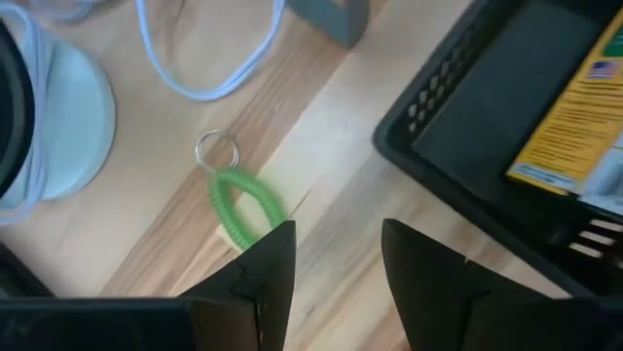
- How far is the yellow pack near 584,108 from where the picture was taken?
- 5.3 inches
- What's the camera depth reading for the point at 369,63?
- 6.7 inches
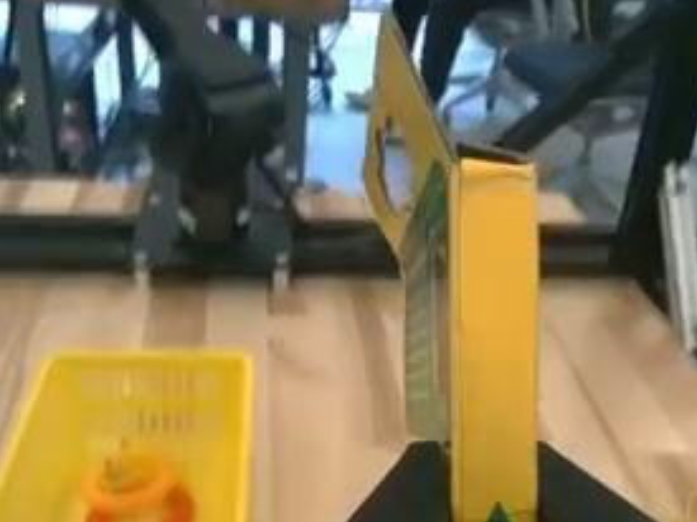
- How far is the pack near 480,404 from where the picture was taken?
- 3.3 inches
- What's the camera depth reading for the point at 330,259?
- 26.8 inches
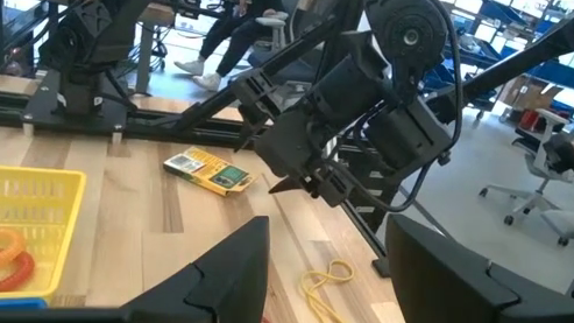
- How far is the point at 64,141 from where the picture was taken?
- 20.2 inches
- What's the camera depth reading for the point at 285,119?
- 14.8 inches
